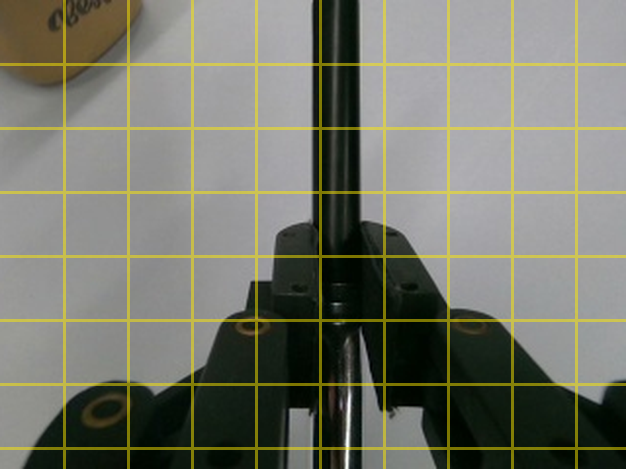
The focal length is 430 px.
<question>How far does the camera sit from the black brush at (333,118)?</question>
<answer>84 mm</answer>
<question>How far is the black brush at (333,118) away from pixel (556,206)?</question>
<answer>150 mm</answer>
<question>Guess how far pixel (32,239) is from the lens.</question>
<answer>178 mm</answer>
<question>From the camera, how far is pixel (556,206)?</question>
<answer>192 mm</answer>
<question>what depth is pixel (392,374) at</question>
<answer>75 mm</answer>
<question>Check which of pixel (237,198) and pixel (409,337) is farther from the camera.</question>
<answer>pixel (237,198)</answer>
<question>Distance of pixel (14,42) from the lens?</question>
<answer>169 mm</answer>
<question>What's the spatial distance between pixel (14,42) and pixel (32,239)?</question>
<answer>82 mm</answer>
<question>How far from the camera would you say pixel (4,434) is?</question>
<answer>156 mm</answer>
